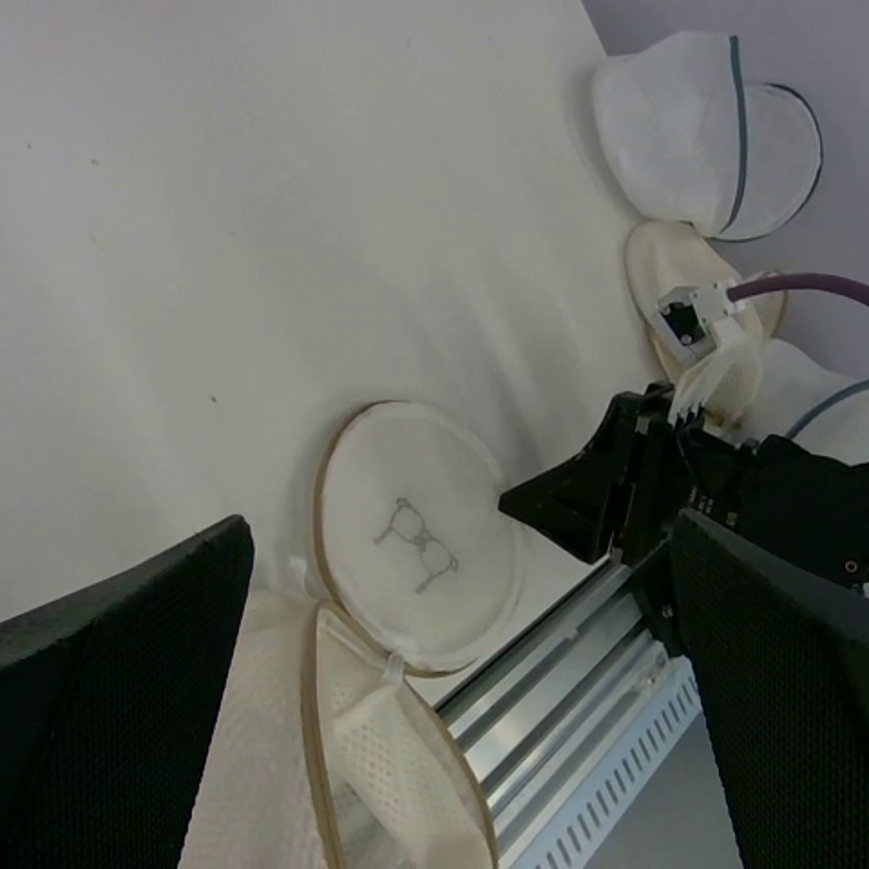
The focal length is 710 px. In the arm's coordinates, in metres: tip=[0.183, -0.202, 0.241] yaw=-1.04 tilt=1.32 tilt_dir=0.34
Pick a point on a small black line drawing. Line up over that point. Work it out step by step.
Small black line drawing: pixel (406, 524)
Going straight down, the gripper lands at: (151, 630)
Gap right in the image ≈ 0.135 m
Gap up in the image ≈ 0.072 m
Image right, in the arm's axes = (cos(yaw), sin(yaw)) = (cos(-1.04), sin(-1.04)) = (0.506, -0.862)
Image up, in the arm's axes = (-sin(yaw), cos(yaw)) = (0.862, 0.506)
Move = gap right × image right + gap up × image up = 0.135 × (0.506, -0.862) + 0.072 × (0.862, 0.506) = (0.130, -0.080) m
Target = tip + move = (0.183, -0.202) + (0.130, -0.080) = (0.313, -0.282) m
Length of the move = √(0.130² + (-0.080)²) = 0.153 m
Lined up already (within 0.02 m)? 0.153 ≥ 0.02, so no
